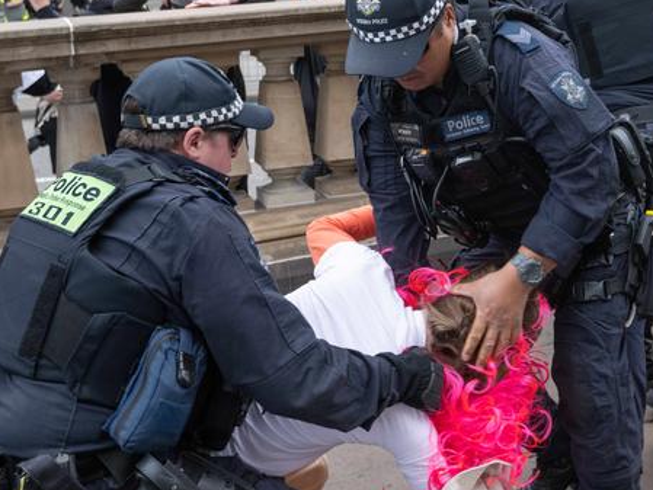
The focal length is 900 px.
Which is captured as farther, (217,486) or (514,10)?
(514,10)

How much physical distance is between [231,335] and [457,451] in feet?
2.00

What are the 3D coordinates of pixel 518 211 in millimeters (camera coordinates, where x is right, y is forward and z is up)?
(544, 2559, 95)

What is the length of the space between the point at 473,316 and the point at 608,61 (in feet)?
3.97

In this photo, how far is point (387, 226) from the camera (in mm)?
2739

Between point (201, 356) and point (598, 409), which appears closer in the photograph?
point (201, 356)

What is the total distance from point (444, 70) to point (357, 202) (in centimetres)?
258

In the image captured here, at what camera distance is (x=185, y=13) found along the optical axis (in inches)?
161

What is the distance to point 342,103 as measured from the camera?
479cm

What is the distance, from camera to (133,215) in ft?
6.33

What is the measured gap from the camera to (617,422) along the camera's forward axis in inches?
98.1

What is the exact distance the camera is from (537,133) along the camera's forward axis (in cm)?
229

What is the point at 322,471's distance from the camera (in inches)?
104

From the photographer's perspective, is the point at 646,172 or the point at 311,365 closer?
the point at 311,365

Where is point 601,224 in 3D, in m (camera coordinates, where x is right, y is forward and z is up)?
(0.71, 2.34, 0.05)

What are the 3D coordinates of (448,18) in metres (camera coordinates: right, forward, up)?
(0.31, 2.31, 0.58)

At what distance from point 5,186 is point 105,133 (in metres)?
0.57

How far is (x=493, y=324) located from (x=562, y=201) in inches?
14.5

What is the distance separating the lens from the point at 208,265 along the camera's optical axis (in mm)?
1901

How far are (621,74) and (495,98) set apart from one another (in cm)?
84

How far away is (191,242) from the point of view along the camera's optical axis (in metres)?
1.90
